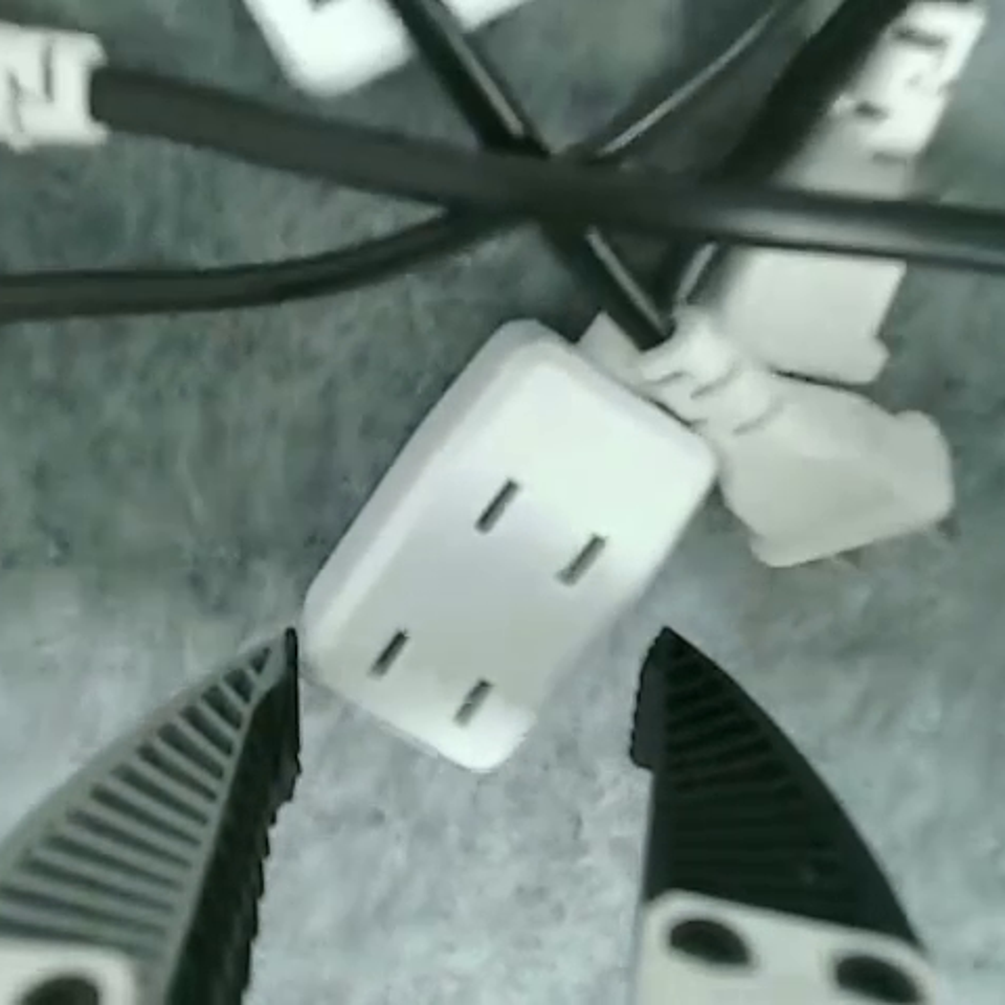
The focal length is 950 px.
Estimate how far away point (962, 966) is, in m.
0.169
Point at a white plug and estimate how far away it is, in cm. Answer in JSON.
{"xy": [545, 490], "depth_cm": 11.0}
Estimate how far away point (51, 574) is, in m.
0.127
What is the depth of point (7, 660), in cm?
13.2
